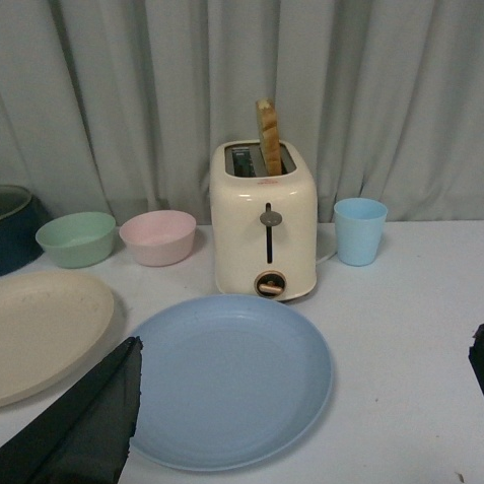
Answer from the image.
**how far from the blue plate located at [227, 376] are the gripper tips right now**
Approximately 34.3 cm

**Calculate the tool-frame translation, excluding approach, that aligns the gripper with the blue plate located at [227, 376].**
4.0 cm to the left / 25.8 cm down

